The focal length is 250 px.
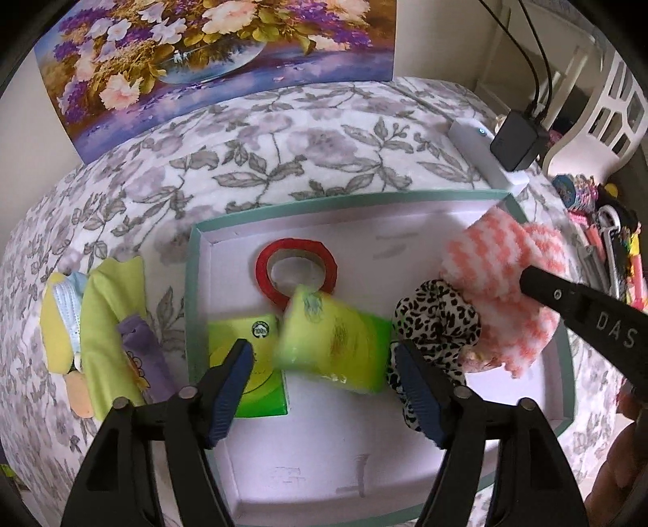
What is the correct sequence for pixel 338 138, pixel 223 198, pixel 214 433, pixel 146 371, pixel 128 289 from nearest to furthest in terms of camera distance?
pixel 214 433 < pixel 146 371 < pixel 128 289 < pixel 223 198 < pixel 338 138

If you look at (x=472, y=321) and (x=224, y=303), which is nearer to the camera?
(x=472, y=321)

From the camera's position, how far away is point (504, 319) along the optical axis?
0.125 meters

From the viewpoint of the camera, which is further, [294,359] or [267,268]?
[267,268]

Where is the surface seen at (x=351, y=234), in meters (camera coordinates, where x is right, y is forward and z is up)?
(0.023, 0.197, 0.035)

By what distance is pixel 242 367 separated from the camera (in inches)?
3.75

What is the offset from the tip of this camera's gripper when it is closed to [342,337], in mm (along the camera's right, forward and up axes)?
(11, 7, 2)

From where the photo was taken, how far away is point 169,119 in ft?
0.948

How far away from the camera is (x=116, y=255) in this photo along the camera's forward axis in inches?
7.87

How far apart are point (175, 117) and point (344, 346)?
424 millimetres

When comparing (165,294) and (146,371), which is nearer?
(146,371)

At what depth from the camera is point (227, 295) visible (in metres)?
0.181

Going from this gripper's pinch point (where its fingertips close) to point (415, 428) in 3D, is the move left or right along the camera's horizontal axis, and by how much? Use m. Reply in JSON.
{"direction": "right", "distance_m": 0.057}

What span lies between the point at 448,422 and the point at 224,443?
152 mm

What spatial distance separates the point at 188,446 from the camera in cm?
4.9

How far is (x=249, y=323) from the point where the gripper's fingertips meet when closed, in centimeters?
5.0

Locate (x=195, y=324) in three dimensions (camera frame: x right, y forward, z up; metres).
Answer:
(-0.087, 0.153, -0.031)

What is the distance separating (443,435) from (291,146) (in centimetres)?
27.4

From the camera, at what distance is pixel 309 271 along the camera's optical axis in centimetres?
18.7

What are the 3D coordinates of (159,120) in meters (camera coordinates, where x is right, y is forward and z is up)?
(-0.270, 0.283, 0.263)

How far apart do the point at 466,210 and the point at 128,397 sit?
33.5 centimetres

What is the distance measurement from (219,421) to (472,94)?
58.5 centimetres

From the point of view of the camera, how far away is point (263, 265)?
17.3 cm

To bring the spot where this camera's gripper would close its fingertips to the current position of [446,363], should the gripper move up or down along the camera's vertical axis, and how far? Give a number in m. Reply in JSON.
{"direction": "down", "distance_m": 0.019}

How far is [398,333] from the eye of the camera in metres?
0.146

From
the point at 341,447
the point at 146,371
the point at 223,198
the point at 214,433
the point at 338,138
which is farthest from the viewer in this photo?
the point at 338,138

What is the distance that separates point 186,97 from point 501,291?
0.460 metres
